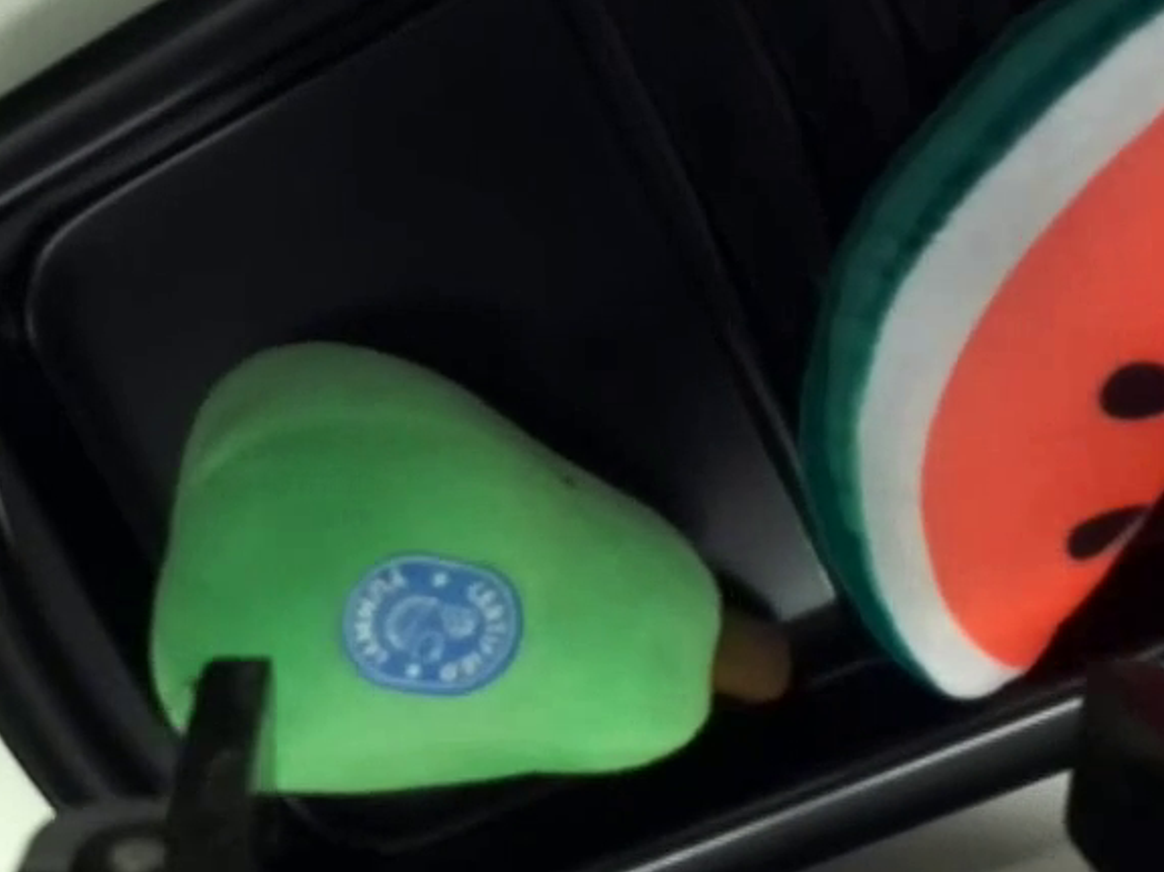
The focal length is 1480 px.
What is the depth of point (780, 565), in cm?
23.9
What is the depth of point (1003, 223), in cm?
17.1
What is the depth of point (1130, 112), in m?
0.162
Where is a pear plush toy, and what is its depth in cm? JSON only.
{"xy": [478, 609], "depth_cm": 17.9}
